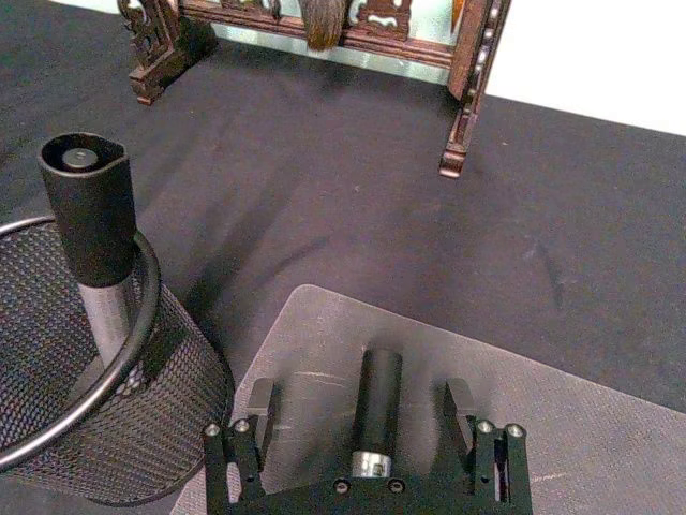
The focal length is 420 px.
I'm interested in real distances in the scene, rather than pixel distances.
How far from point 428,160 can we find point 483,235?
0.238 ft

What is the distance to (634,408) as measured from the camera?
19.6 centimetres

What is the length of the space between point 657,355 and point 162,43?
39.9cm

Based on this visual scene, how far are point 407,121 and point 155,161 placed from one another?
190 mm

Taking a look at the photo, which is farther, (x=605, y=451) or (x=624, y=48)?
(x=624, y=48)

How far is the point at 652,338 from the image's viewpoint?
8.49 inches

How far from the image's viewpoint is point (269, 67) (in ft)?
1.214

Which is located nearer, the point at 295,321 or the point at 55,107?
the point at 295,321

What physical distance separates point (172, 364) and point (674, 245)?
0.919 feet

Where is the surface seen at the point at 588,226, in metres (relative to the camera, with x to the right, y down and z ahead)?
(0.153, -0.019, 0.258)

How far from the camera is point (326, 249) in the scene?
10.06 inches

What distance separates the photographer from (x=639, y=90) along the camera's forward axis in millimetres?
291

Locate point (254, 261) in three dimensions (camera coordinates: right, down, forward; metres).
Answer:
(-0.051, 0.002, 0.253)

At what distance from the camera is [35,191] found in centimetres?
29.4

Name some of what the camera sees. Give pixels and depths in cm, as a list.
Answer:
- marker (378,392): 18.7 cm

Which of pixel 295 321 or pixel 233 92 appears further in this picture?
pixel 233 92

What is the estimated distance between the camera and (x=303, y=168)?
29.7 centimetres

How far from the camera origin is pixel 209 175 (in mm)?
297
